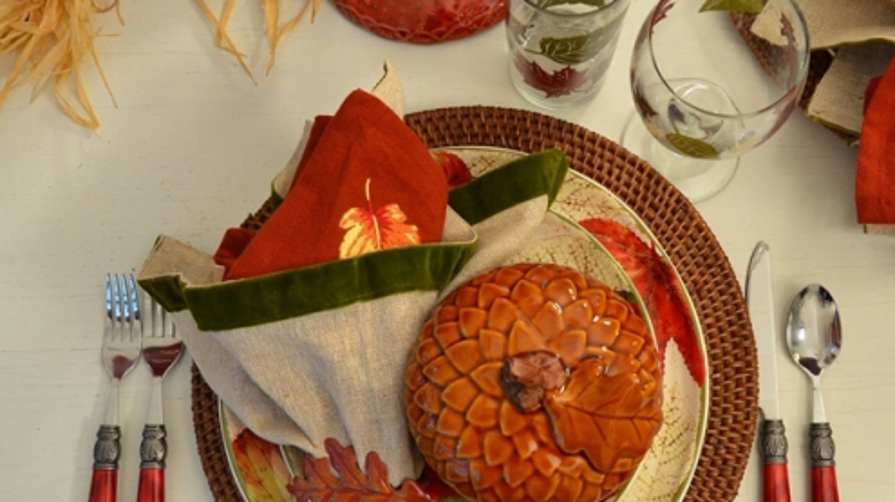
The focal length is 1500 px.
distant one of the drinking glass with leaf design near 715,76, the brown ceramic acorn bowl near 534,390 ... The drinking glass with leaf design.
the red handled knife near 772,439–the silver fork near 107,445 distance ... 38 cm.
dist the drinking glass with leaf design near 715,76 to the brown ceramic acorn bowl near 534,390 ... 29 cm.
